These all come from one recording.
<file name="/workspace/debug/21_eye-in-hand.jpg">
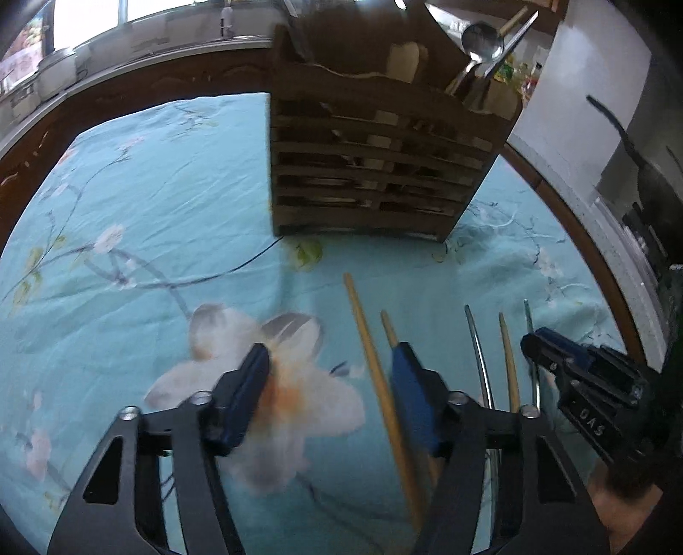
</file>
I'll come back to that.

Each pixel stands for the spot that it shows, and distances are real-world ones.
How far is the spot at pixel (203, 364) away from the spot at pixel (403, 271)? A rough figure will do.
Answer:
approx 6 in
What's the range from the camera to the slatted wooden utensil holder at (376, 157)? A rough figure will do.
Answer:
5 in from the camera.
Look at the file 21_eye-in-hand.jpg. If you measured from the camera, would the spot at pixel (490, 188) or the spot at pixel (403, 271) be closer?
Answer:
The spot at pixel (403, 271).
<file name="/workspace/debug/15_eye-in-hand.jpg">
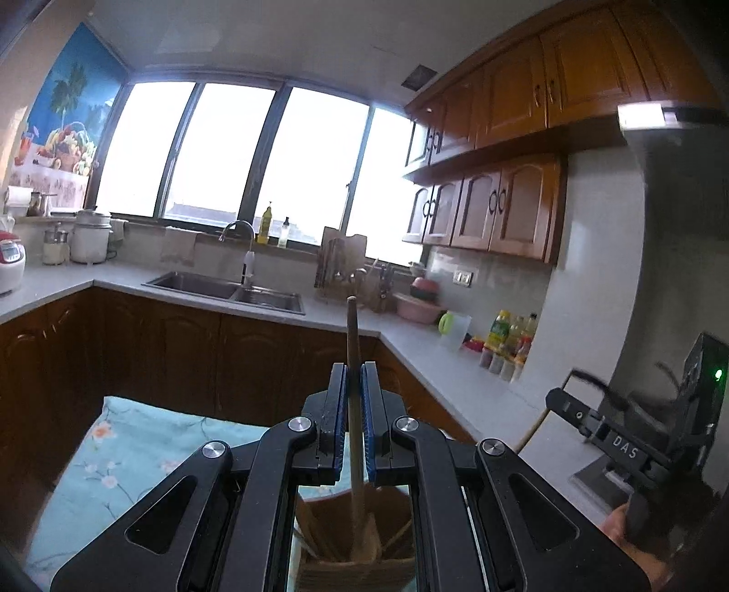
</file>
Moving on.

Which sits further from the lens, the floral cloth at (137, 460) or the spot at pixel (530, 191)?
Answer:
The spot at pixel (530, 191) is further away.
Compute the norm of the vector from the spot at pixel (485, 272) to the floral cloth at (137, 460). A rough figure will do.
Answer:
I'd say 64 in.
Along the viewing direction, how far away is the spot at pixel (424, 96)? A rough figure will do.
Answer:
Its depth is about 57 in.
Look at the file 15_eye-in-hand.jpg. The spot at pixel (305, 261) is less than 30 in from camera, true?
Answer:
no
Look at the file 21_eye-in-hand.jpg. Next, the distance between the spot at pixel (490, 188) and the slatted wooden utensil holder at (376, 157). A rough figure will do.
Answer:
I get 9 in.
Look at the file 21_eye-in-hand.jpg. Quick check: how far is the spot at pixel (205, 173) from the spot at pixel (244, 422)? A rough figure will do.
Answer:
Around 9 in, point to point.
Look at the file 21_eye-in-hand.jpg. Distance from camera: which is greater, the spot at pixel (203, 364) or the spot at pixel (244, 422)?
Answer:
That's the spot at pixel (203, 364).
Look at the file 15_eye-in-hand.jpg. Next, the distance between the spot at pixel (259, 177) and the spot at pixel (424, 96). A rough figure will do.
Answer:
It comes to 48 in.
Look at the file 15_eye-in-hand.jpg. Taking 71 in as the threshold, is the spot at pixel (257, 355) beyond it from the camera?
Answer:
no
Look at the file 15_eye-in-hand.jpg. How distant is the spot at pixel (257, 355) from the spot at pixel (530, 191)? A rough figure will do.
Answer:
Approximately 51 in.
